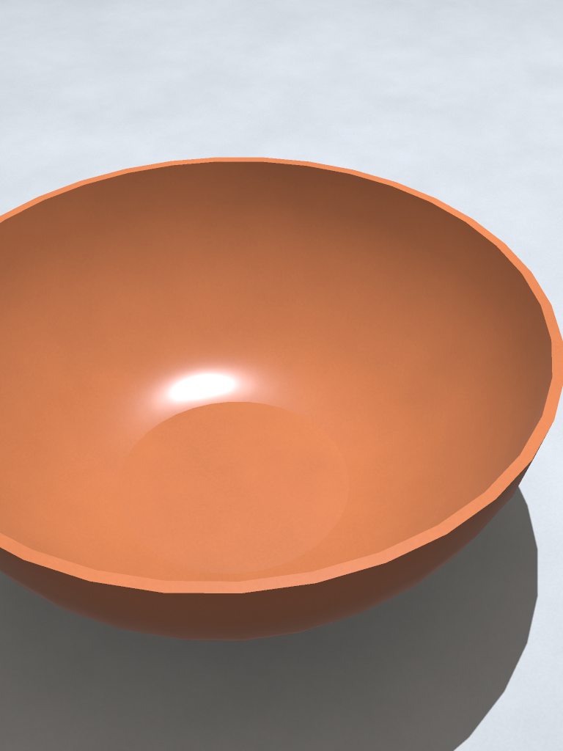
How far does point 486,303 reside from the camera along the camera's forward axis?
30.4cm

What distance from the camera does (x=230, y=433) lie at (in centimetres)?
32.8

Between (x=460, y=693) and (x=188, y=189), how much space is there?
18.5cm

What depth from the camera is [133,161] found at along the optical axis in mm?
472

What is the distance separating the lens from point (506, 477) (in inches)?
8.91

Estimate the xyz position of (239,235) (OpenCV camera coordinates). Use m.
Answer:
(-0.015, -0.049, 0.347)

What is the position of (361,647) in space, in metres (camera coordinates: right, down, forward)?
(0.022, 0.074, 0.271)

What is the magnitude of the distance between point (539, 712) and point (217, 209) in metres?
0.191

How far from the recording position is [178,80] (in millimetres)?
539

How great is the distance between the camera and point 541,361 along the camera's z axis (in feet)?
0.882

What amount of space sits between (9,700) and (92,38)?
16.94 inches

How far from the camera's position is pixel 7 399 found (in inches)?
12.09

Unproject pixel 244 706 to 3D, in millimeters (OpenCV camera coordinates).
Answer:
(-10, 86, 258)

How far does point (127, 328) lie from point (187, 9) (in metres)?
0.344

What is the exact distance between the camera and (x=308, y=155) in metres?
0.477

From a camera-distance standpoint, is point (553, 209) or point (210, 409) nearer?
point (210, 409)

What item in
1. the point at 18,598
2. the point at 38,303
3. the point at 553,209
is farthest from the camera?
the point at 553,209

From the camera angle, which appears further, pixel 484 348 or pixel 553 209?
pixel 553 209

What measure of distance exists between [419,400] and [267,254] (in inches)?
3.01

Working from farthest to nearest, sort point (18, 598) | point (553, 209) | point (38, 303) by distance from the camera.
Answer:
point (553, 209) > point (38, 303) > point (18, 598)

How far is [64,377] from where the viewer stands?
0.326 meters

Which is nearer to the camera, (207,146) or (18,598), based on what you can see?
(18,598)

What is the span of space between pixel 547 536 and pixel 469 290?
79mm
